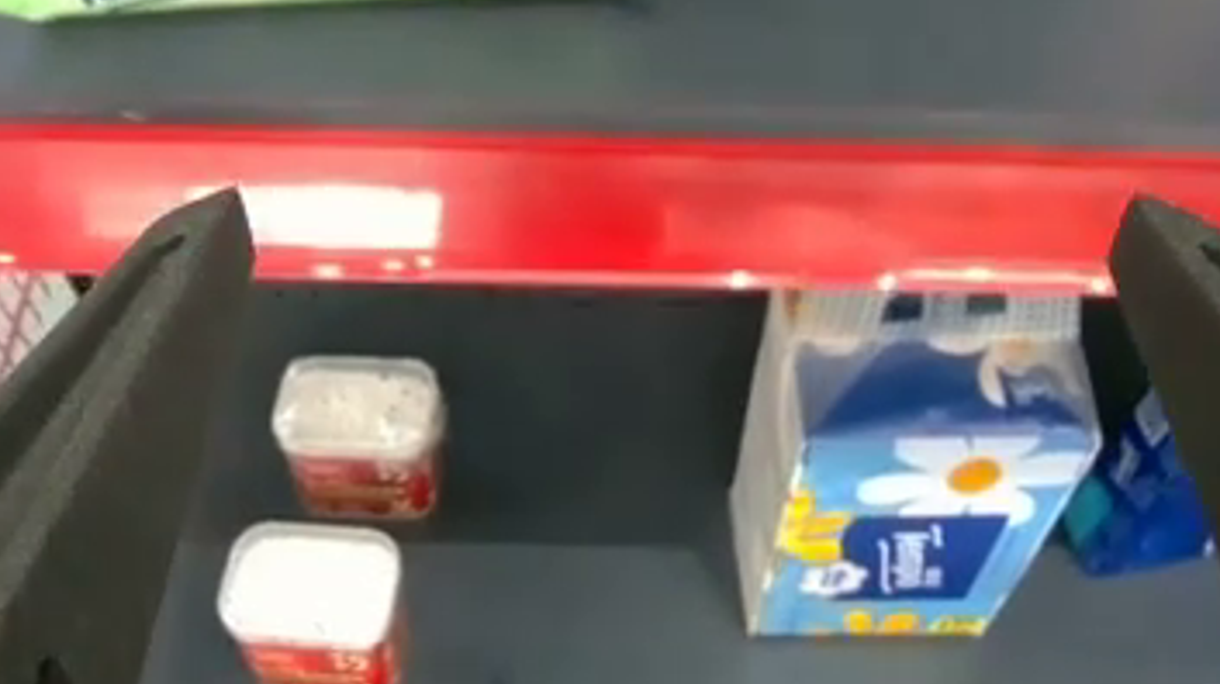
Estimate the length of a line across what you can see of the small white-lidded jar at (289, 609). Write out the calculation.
Real size ≈ 8.6 cm
Edges: (219, 609), (395, 609)
Size in the image = 395 - 219 = 176 px
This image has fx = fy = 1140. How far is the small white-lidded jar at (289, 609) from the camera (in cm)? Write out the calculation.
Depth = focal length · real size / size in the image = 1140 · 8.6 / 176 = 55.7 cm
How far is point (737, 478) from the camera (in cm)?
67.8
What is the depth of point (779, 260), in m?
0.30
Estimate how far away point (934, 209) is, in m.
0.30
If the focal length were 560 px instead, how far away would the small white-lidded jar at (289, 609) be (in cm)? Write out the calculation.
Depth = focal length · real size / size in the image = 560 · 8.6 / 176 = 27.4 cm
